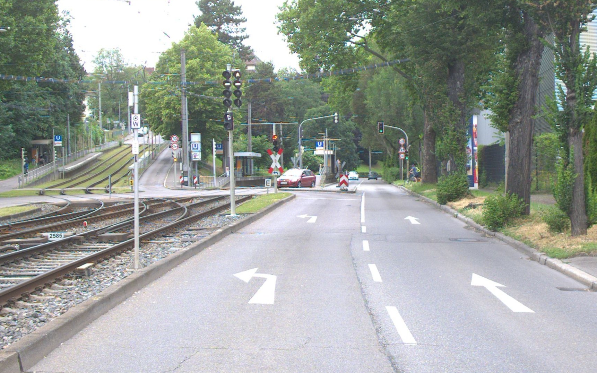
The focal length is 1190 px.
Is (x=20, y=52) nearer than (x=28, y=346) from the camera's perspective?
No

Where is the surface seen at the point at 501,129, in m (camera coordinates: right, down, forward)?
(4.90, -1.38, 28.64)

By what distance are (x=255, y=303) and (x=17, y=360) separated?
18.8 feet

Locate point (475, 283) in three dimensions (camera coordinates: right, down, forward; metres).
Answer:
(2.57, 1.40, 17.27)

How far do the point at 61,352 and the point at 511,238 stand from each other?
60.5 ft

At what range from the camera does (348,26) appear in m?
65.8

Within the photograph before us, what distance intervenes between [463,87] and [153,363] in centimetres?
3750

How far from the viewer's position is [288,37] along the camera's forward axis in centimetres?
6939

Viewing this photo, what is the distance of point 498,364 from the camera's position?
9880 millimetres

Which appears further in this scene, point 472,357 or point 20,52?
point 20,52

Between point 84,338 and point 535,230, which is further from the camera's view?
point 535,230

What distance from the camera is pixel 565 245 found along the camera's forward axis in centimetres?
2180

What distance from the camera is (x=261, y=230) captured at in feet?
99.5

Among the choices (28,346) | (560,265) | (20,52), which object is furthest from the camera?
(20,52)

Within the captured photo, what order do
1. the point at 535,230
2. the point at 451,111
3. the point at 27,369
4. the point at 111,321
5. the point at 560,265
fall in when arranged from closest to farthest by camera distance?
the point at 27,369, the point at 111,321, the point at 560,265, the point at 535,230, the point at 451,111

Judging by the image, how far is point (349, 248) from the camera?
78.5 ft

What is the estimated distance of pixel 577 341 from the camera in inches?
447

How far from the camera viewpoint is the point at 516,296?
51.2 ft

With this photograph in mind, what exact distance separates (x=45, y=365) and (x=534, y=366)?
12.8 ft

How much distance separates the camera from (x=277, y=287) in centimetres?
1602

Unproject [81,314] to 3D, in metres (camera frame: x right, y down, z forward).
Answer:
(-2.06, 1.21, 11.30)

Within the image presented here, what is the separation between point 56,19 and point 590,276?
63750mm

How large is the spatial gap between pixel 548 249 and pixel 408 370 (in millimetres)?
13698
